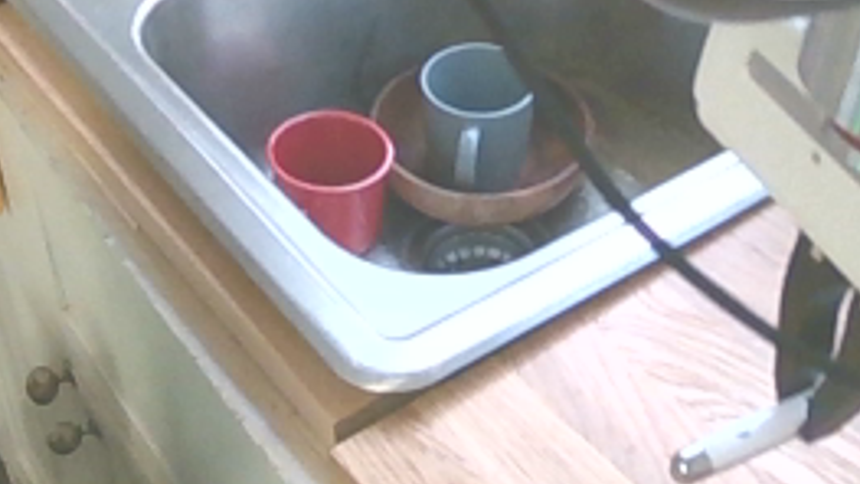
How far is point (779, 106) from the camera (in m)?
0.478
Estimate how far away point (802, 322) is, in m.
0.506
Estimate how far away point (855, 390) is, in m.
0.495
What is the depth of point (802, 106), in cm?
46.9
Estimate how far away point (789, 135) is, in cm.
47.6
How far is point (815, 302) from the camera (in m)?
0.495
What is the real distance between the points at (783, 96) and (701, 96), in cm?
5.2
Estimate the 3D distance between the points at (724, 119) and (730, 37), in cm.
3.6
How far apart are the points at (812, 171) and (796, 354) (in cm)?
8.9
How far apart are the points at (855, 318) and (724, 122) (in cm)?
9.1
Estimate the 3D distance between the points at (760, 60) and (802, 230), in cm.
6.7
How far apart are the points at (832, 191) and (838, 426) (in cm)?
11.7
